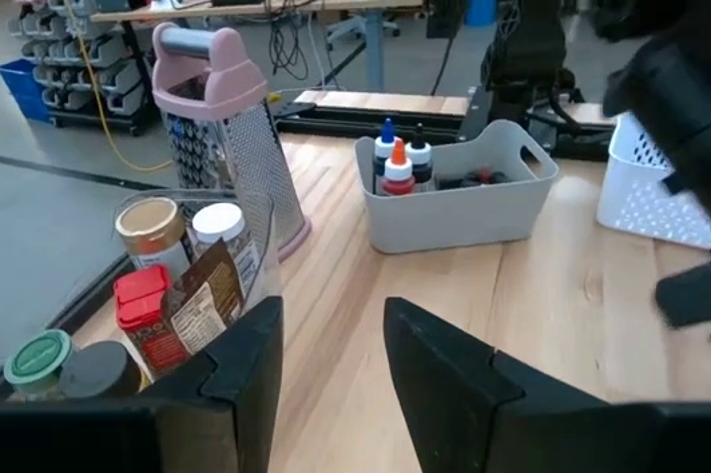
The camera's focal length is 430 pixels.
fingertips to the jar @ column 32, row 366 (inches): 10.1
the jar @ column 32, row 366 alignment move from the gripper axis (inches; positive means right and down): -7.2, 4.5
